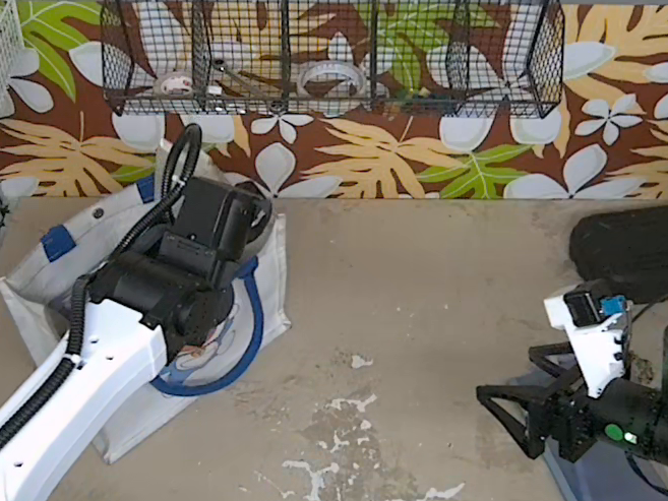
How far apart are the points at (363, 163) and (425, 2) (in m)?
0.308
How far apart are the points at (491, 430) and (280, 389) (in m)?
0.286
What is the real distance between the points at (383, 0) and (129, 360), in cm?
64.0
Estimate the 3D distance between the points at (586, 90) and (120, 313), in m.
0.835
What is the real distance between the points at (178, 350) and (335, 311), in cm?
53.2
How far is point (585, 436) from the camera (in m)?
0.641
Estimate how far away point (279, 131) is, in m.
1.162
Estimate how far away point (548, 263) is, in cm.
117.2
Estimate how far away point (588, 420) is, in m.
0.633
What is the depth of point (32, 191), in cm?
126.0
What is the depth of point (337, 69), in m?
1.003
